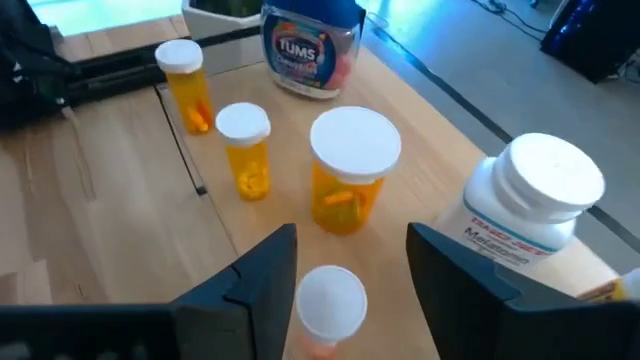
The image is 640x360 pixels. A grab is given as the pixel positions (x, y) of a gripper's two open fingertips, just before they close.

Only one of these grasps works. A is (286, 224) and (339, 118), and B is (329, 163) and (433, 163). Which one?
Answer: A

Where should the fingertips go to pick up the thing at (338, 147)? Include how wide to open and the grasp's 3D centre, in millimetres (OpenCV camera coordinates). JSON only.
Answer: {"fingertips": [[289, 162], [405, 187]], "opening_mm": 67, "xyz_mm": [12, -3, 182]}

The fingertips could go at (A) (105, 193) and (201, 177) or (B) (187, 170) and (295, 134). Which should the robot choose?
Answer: B

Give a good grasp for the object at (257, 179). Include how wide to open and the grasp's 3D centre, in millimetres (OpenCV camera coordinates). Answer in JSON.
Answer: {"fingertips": [[205, 164], [289, 151]], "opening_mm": 49, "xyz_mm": [-46, -13, 191]}

